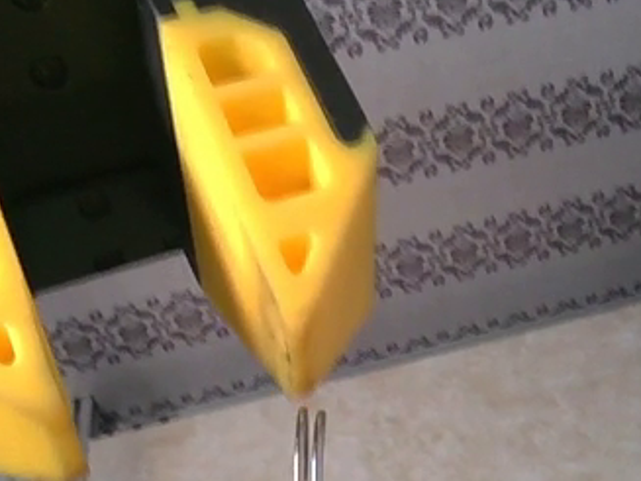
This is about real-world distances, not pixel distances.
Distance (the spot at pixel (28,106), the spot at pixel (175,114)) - 3.4 cm.
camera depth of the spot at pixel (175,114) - 13.6 cm.
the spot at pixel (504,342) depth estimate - 80.4 cm.
